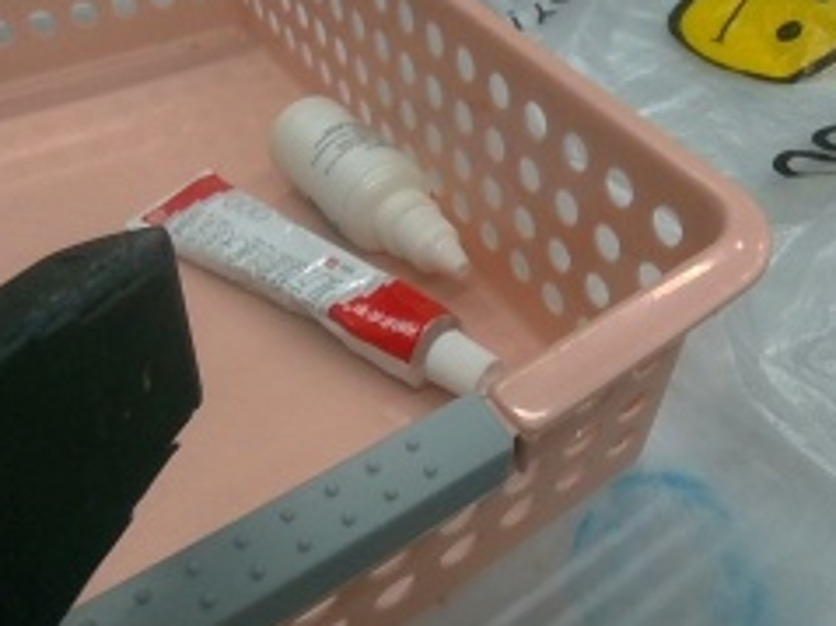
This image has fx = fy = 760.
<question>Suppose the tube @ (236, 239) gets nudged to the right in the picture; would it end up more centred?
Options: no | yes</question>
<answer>yes</answer>
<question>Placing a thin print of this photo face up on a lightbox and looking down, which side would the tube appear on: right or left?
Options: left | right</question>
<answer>left</answer>
